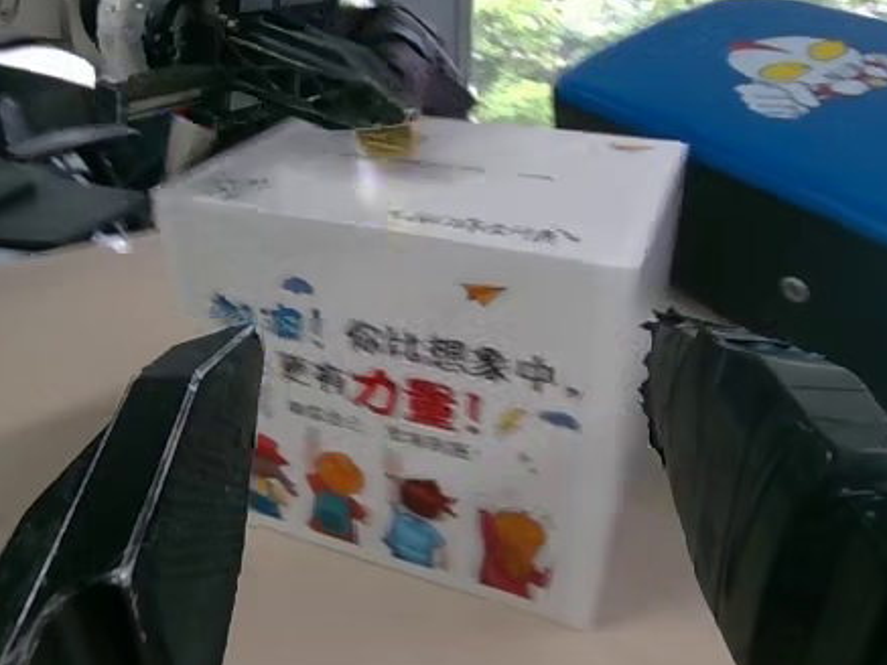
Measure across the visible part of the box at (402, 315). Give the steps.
Physical size: about 17.6 cm
Edge pixels: (369, 558), (429, 120)
Size in the image = sqrt((429 - 369)^2 + (558 - 120)^2) = 442 px
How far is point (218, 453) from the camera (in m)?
0.084
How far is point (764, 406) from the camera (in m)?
0.077
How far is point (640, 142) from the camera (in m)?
0.311
